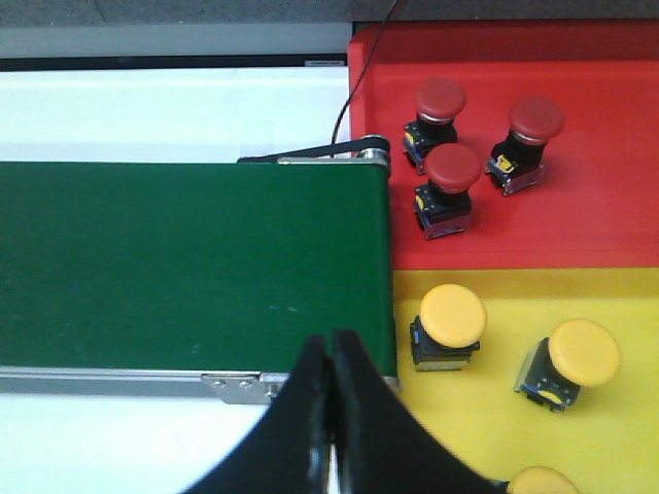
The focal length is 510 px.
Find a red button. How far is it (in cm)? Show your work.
Location: (454, 169)
Edges: (434, 148), (470, 184)
Size in the image = √((470 - 434)² + (184 - 148)²) = 51 px
True size ≈ 3.6 cm
Depth = focal length × true size / size in the image = 510 × 3.6 / 51 = 36.0 cm
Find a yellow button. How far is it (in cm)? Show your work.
Location: (451, 313)
Edges: (419, 315), (485, 315)
Size in the image = 485 - 419 = 66 px
True size ≈ 3.7 cm
Depth = focal length × true size / size in the image = 510 × 3.7 / 66 = 28.6 cm
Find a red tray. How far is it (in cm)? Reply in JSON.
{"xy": [591, 213], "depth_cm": 40.6}
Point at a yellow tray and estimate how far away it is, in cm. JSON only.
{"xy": [602, 442], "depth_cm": 32.5}
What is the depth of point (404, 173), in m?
0.430
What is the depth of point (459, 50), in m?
0.480
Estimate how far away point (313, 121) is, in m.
0.468
